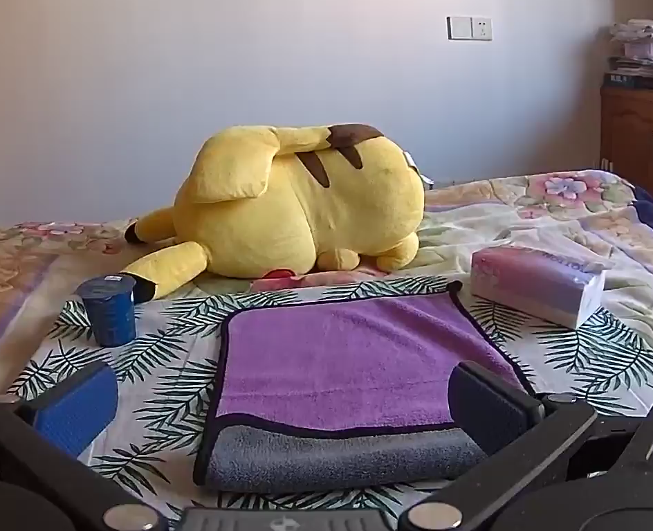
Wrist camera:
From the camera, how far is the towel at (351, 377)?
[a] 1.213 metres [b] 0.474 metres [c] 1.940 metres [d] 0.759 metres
[b]
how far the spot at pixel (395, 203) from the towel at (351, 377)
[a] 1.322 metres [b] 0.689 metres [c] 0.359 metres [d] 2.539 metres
[c]
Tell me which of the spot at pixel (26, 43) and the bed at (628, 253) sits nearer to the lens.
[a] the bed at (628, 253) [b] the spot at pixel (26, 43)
[a]
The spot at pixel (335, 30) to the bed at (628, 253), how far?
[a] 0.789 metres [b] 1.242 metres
[b]
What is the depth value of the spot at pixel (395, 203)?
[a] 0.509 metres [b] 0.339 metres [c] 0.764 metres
[c]
